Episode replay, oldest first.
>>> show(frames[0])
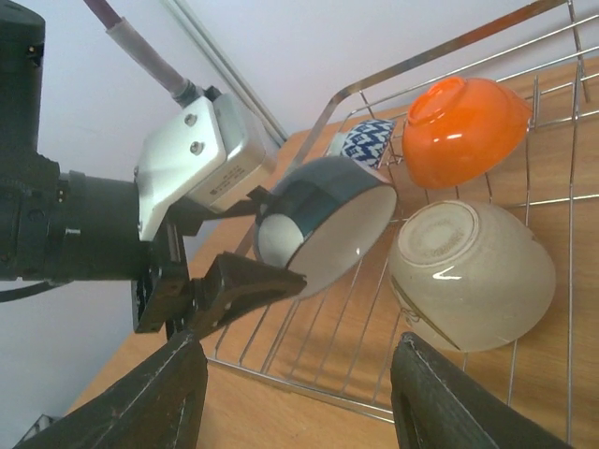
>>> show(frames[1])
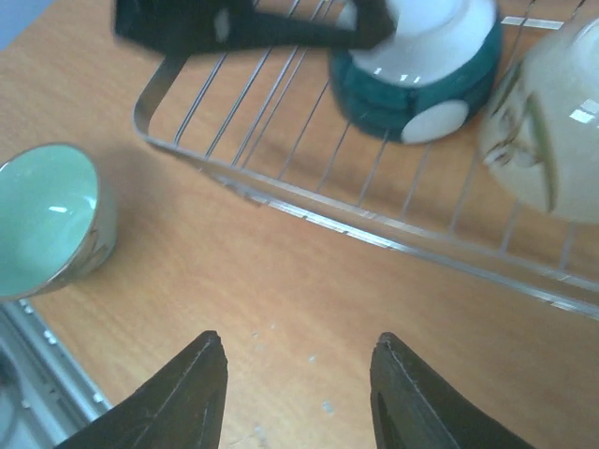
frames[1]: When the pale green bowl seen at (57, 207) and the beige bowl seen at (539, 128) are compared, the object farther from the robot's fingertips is the pale green bowl.
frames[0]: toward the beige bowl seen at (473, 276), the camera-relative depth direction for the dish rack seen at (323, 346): closer
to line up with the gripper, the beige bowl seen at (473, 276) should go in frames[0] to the left.
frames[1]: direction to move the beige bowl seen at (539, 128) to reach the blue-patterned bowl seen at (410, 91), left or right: left
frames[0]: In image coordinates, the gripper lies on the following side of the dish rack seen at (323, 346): left.
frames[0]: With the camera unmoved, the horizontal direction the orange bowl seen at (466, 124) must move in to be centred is left.
